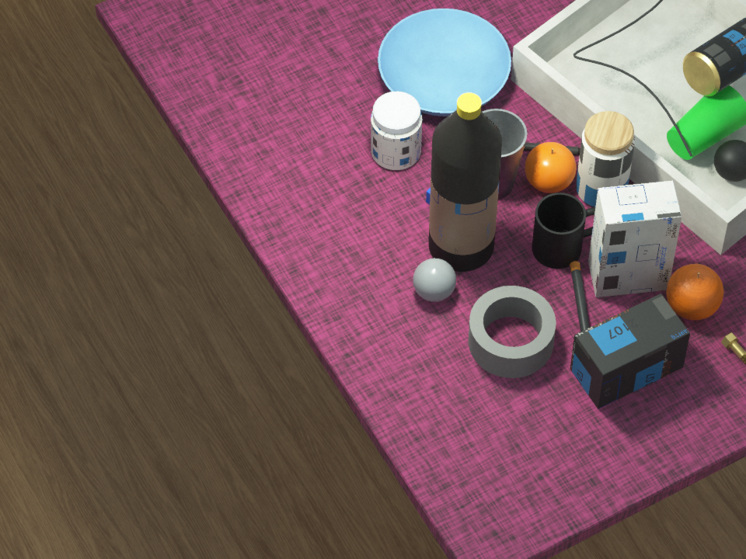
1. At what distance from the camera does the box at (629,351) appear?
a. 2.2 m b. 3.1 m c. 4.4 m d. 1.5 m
b
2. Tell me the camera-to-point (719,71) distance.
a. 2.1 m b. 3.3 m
b
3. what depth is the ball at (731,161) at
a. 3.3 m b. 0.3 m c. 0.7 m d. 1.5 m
a
